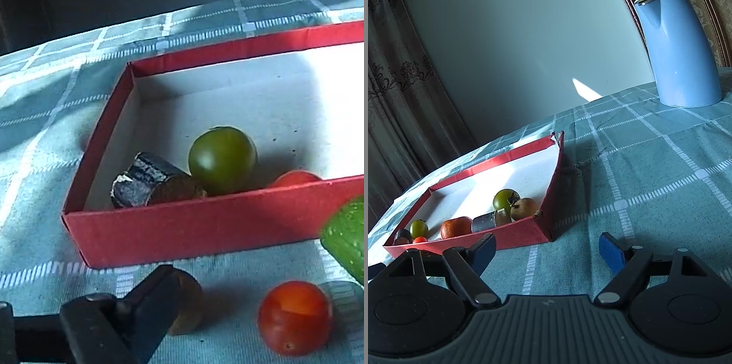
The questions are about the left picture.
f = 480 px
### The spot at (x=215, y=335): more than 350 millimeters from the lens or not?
No.

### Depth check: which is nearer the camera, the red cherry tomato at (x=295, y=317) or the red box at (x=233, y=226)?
The red cherry tomato.

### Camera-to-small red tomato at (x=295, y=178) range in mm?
About 203 millimeters.

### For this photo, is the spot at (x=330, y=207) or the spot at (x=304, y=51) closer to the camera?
The spot at (x=330, y=207).

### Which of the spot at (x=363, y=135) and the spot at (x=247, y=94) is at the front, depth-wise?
The spot at (x=363, y=135).

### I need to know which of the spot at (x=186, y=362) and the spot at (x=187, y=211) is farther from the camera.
The spot at (x=187, y=211).

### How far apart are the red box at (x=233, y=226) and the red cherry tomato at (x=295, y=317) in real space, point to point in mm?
About 56 millimeters.

